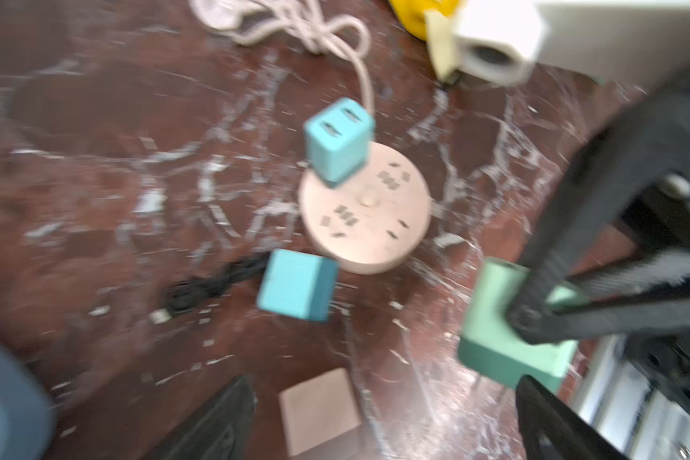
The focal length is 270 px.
Tell me the width of the blue socket block at (341, 129) in the real world. Use inches.
Answer:
2.0 inches
The round pink power strip at (365, 221) vs the blue socket block at (341, 129), which is nearer the lens?
Answer:
the blue socket block
